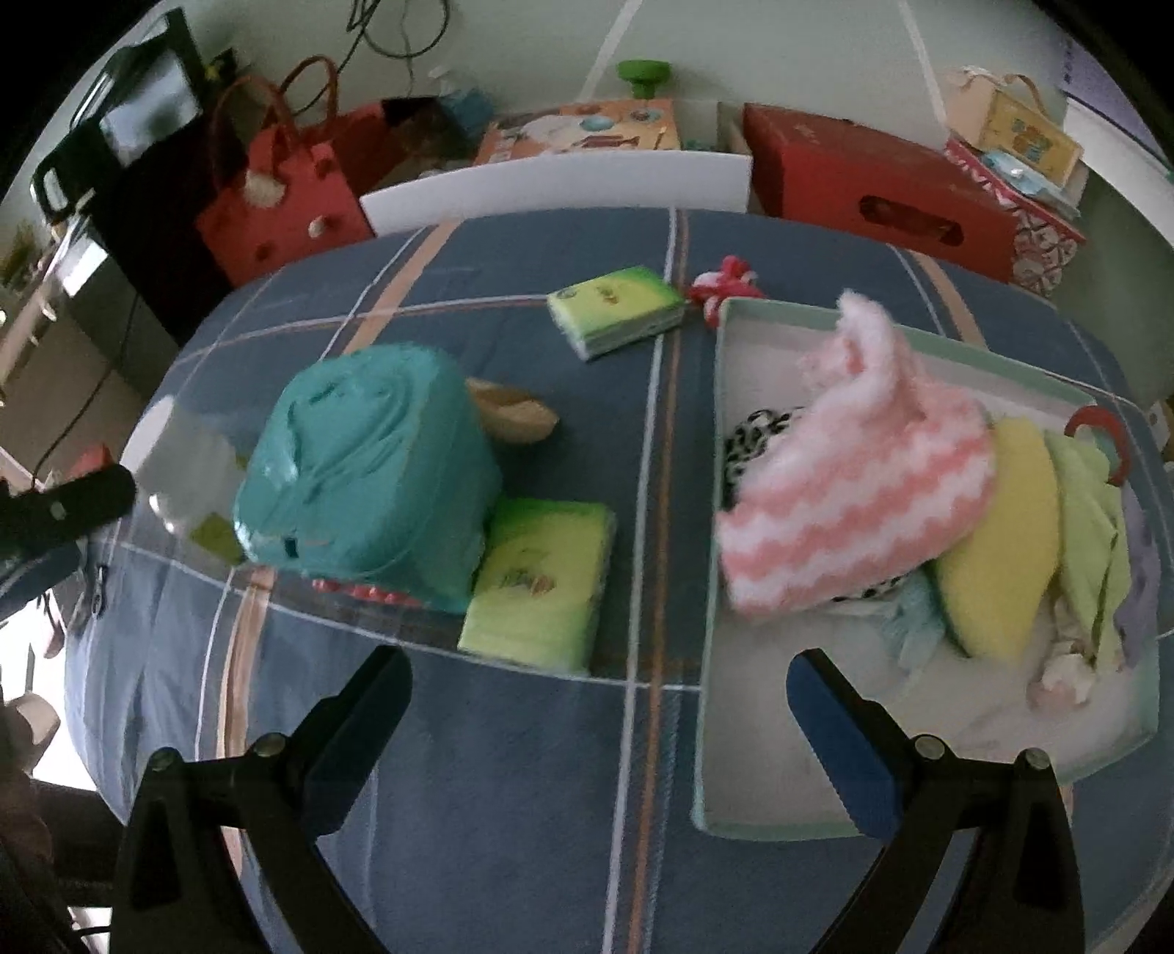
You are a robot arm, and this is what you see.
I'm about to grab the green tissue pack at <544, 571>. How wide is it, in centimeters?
Roughly 4.6 cm

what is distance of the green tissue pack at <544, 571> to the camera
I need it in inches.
Roughly 6.3 in

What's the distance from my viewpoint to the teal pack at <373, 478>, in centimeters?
Roughly 11.4 cm

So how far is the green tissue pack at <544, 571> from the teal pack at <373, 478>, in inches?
Roughly 2.8 in

